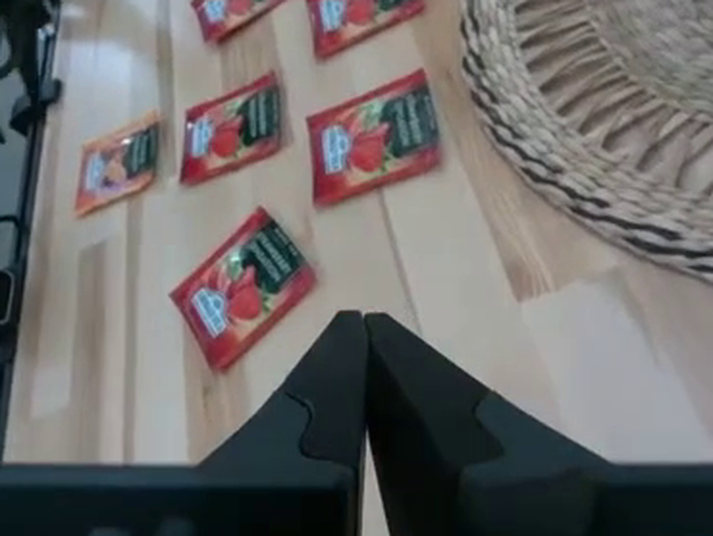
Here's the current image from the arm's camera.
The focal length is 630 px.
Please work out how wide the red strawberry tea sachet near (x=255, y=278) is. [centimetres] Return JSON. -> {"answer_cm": 7.3}
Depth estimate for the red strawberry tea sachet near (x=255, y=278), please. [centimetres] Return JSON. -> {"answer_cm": 34.0}
